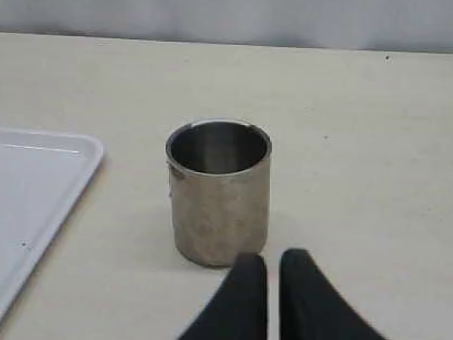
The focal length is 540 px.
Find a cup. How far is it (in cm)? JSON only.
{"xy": [219, 193], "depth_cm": 33.8}
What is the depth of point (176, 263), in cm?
38.2
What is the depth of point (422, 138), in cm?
53.2
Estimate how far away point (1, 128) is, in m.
0.51
